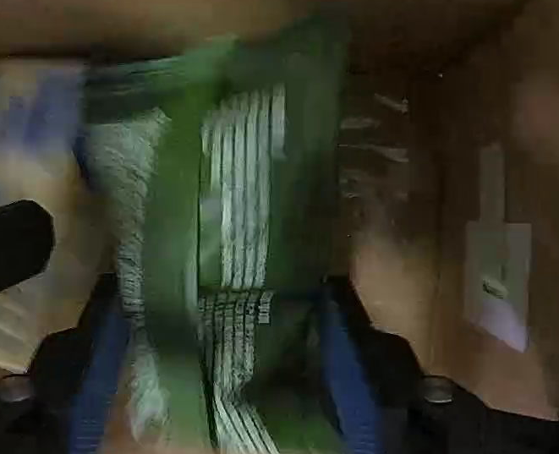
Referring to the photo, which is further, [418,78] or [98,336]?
[418,78]

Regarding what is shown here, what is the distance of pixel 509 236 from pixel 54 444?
111 mm

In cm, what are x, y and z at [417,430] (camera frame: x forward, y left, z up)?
(7.9, -2.3, -3.3)

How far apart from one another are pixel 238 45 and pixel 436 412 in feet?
0.34

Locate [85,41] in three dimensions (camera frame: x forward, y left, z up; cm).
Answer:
(14.1, 5.8, 5.5)

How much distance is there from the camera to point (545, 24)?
3.72 inches

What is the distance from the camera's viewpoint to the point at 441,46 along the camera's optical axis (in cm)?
14.4

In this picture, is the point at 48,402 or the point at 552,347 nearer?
the point at 48,402

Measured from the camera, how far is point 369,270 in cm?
19.0

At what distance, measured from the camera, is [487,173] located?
139 mm

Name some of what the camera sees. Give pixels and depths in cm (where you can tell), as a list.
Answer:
- white label (497, 276): 13.2 cm
- green snack bag (252, 226)

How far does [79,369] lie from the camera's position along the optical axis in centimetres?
8.3

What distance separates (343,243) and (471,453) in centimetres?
12.5

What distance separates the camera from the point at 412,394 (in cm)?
8.3

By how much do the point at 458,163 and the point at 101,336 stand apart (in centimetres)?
12.4

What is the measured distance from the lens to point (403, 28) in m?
0.13

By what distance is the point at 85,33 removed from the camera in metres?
0.14
